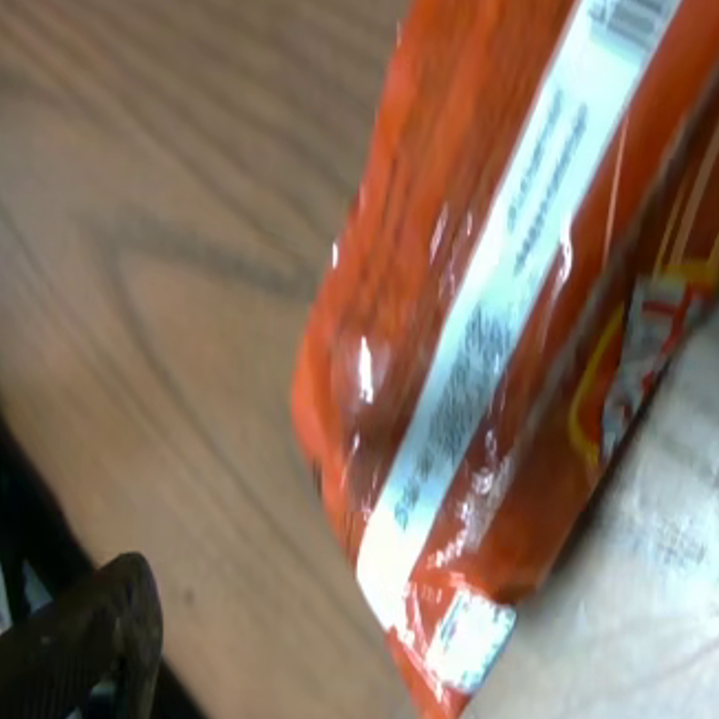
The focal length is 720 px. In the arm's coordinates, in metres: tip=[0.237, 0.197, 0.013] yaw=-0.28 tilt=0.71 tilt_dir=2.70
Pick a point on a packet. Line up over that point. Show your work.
Packet: at (486, 413)
Where the gripper would land: (489, 564)
Error right in the image ≈ 0.001 m
Error up in the image ≈ 0.025 m
Image right, in the arm's axes = (cos(yaw), sin(yaw)) = (cos(-0.28), sin(-0.28)) = (0.961, -0.276)
Image up, in the arm's axes = (-sin(yaw), cos(yaw)) = (0.276, 0.961)
Move = error right * image right + error up * image up = 0.001 * (0.961, -0.276) + 0.025 * (0.276, 0.961) = (0.008, 0.024) m
Goal = tip + move = (0.237, 0.197) + (0.008, 0.024) = (0.245, 0.221) m
Distance to move = sqrt(0.008^2 + 0.024^2) = 0.025 m
Lined up before moving (within 0.02 m)? 0.025 >= 0.02, so no
